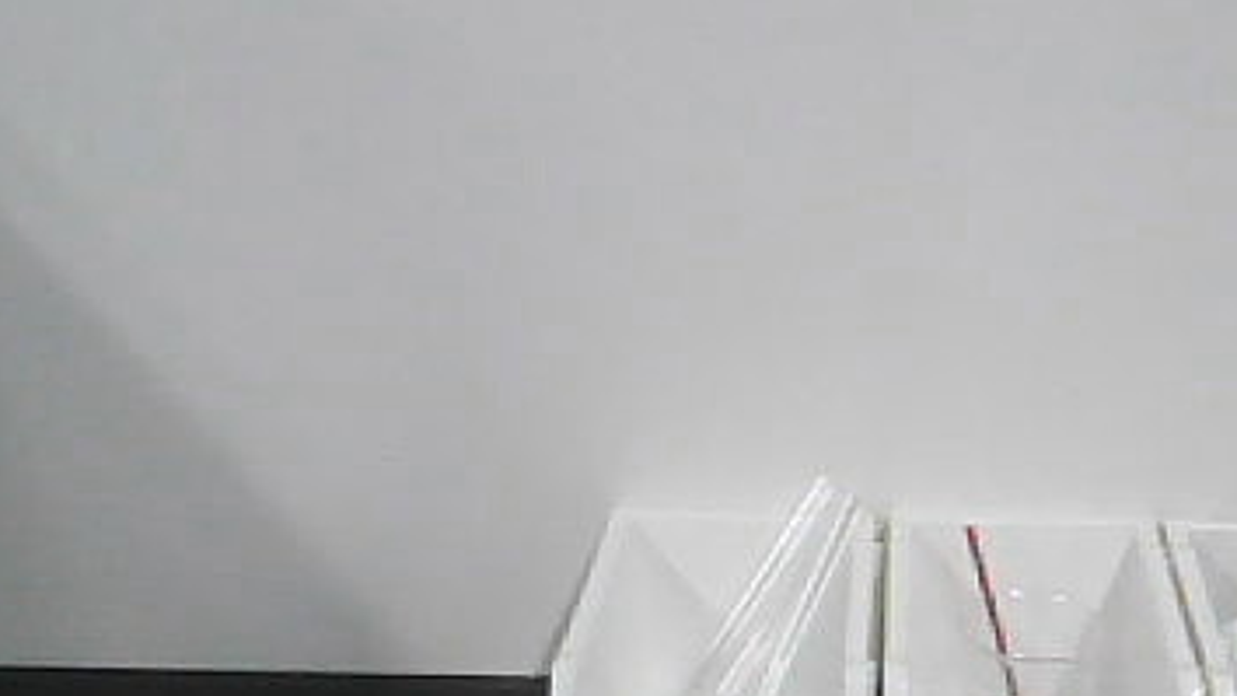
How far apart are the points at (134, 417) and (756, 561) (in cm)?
36.9
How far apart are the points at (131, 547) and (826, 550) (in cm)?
41.9
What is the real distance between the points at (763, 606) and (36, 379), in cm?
43.6
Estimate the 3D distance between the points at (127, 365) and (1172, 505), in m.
0.60
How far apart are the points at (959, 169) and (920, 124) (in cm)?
3.3
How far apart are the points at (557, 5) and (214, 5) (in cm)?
18.1
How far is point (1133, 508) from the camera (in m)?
0.99
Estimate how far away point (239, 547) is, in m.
1.02
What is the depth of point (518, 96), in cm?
90.4
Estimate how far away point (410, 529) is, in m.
1.01
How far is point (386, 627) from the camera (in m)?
1.03
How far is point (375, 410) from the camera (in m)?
0.98
